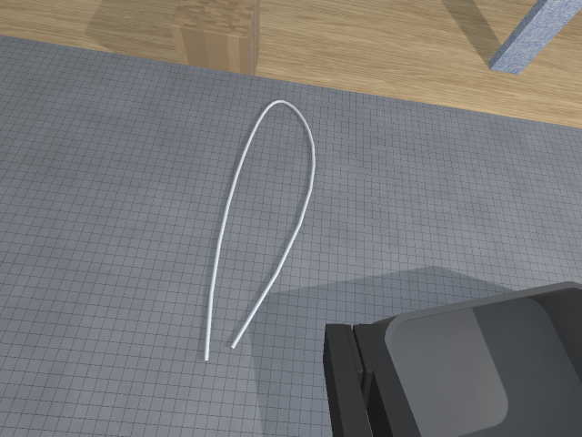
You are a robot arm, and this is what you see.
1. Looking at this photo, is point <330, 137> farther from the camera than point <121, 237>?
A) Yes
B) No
A
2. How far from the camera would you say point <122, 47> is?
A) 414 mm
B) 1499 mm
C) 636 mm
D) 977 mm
B
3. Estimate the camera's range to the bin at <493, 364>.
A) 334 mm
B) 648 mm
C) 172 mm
A
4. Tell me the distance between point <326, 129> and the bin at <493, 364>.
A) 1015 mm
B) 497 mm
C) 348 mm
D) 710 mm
C
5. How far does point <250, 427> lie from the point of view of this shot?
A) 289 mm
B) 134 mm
A
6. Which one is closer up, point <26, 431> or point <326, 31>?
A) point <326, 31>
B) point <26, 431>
B
